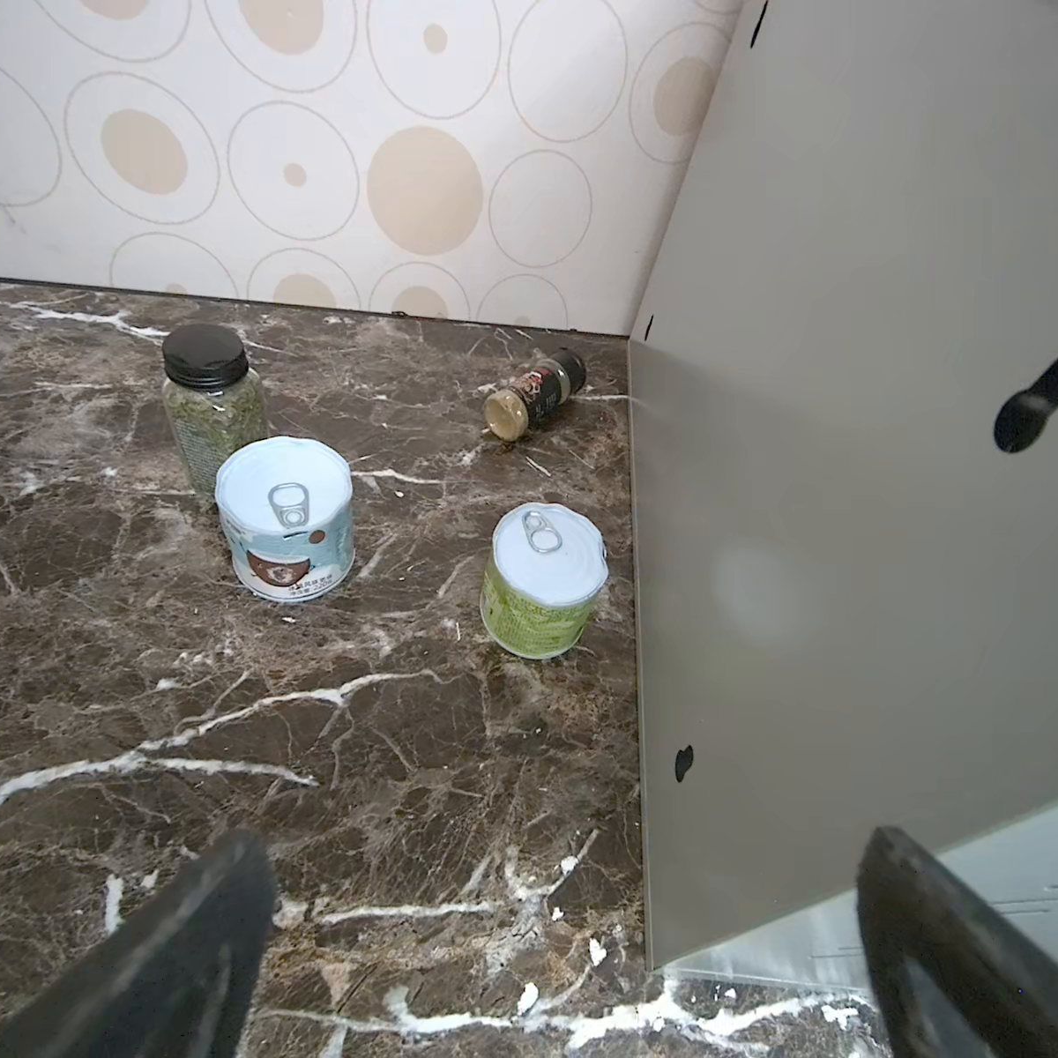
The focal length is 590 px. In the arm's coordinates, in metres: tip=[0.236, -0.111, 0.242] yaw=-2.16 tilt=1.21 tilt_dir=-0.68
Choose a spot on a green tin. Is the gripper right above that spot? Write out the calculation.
Green tin: pixel (544, 579)
Spot straight below the gripper: (434, 1022)
Error right in the image ≈ 0.035 m
Error up in the image ≈ 0.193 m
Image right, in the arm's axes = (cos(yaw), sin(yaw)) = (cos(-2.16), sin(-2.16)) = (-0.556, -0.831)
Image up, in the arm's axes = (-sin(yaw), cos(yaw)) = (0.831, -0.556)
Move = error right × image right + error up × image up = 0.035 × (-0.556, -0.831) + 0.193 × (0.831, -0.556) = (0.141, -0.136) m
Goal = tip + move = (0.236, -0.111) + (0.141, -0.136) = (0.377, -0.247) m
Length of the move = √(0.141² + (-0.136)²) = 0.196 m
Lined up (within 0.02 m)? 0.196 ≥ 0.02, so no
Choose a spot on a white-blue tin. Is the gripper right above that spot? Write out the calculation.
White-blue tin: pixel (284, 517)
Spot straight below the gripper: (434, 1022)
Error right in the image ≈ -0.116 m
Error up in the image ≈ 0.208 m
Image right, in the arm's axes = (cos(yaw), sin(yaw)) = (cos(-2.16), sin(-2.16)) = (-0.556, -0.831)
Image up, in the arm's axes = (-sin(yaw), cos(yaw)) = (0.831, -0.556)
Move = error right × image right + error up × image up = -0.116 × (-0.556, -0.831) + 0.208 × (0.831, -0.556) = (0.237, -0.019) m
Goal = tip + move = (0.236, -0.111) + (0.237, -0.019) = (0.473, -0.130) m
Length of the move = √(0.237² + (-0.019)²) = 0.238 m
Lined up (within 0.02 m)? 0.238 ≥ 0.02, so no
